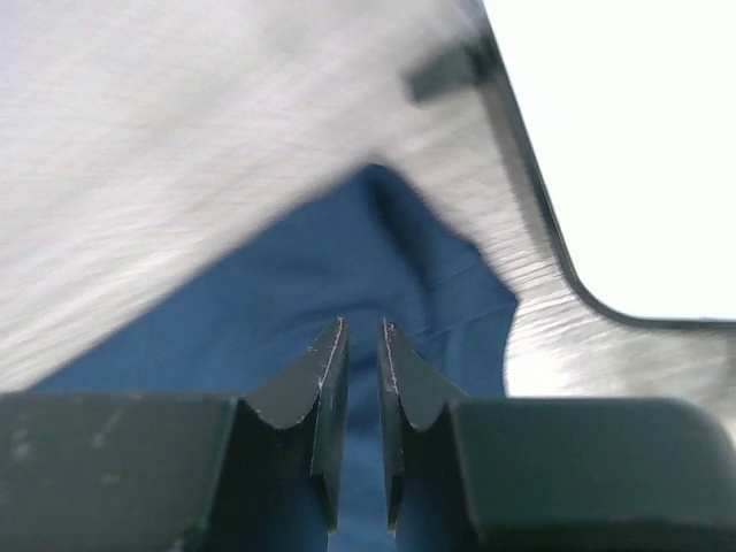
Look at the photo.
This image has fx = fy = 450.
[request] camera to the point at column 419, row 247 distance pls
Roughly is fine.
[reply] 8 in
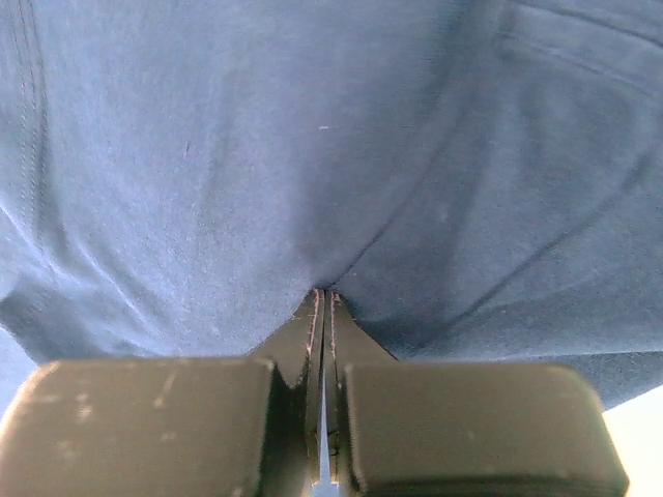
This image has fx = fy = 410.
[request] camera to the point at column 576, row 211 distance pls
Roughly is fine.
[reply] 4 in
